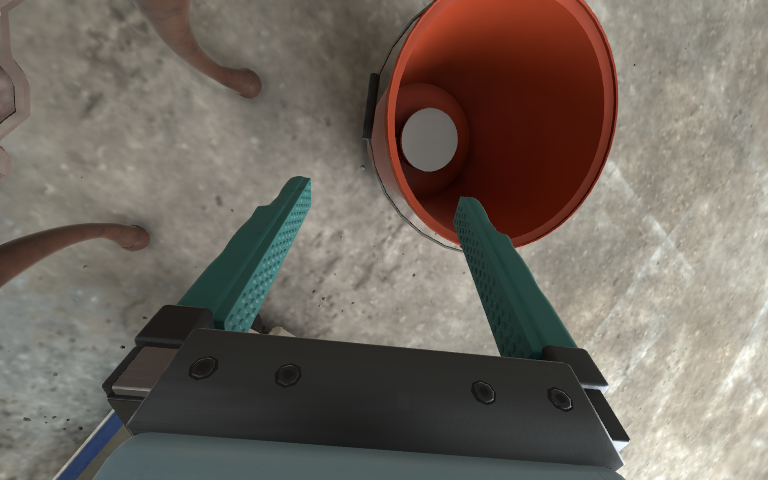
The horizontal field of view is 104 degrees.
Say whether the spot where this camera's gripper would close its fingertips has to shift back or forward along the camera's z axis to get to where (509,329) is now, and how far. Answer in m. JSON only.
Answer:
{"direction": "back", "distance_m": 0.074}

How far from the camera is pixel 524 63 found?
403 millimetres

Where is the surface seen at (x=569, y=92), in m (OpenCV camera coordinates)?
(0.236, -0.188, 0.381)

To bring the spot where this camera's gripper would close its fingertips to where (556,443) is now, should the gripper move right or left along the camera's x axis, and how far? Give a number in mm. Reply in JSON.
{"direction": "right", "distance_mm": 29}

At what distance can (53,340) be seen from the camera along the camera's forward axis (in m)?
0.498

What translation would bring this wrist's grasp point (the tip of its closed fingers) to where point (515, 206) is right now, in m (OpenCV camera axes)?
(0.188, -0.026, 0.262)

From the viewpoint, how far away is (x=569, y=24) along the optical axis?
325 millimetres

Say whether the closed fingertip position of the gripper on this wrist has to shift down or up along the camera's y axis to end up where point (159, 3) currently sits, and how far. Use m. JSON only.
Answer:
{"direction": "up", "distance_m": 0.129}

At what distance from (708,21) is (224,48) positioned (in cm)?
101.1

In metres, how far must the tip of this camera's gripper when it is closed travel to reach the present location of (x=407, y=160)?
0.383

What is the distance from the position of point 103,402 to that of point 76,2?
638 millimetres

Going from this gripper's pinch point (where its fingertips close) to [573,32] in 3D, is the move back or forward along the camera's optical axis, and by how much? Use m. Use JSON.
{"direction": "forward", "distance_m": 0.163}

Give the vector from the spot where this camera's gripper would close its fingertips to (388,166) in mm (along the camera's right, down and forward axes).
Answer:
(5, -68, 200)

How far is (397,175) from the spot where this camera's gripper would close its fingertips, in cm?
14.0

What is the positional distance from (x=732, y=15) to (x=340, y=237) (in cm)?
101.8

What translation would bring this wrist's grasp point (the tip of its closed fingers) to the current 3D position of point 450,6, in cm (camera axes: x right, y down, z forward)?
(6.3, -20.1, 11.8)

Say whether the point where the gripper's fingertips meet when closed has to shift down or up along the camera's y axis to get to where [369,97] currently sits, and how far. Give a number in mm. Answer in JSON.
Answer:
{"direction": "up", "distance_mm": 138}

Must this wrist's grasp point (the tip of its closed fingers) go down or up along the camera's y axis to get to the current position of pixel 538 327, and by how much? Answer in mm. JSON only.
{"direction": "down", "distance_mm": 47}

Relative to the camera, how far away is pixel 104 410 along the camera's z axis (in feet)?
1.789

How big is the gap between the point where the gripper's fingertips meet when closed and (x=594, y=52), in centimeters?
34.0
